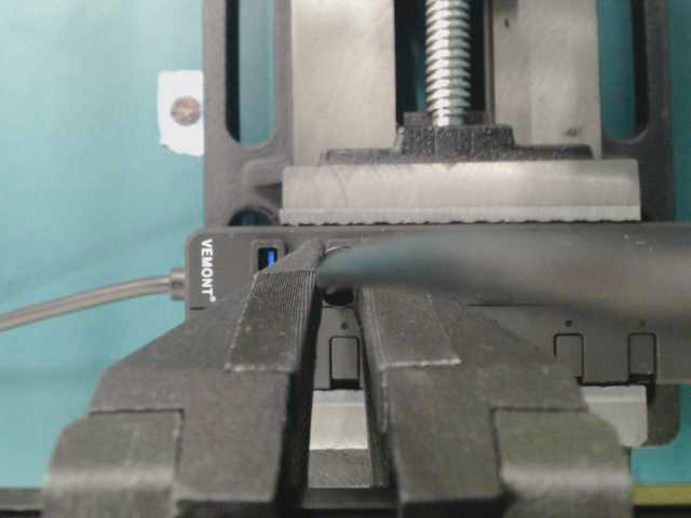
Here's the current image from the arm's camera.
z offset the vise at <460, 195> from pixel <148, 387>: 10.5 cm
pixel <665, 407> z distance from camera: 23.4 cm
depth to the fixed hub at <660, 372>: 19.2 cm
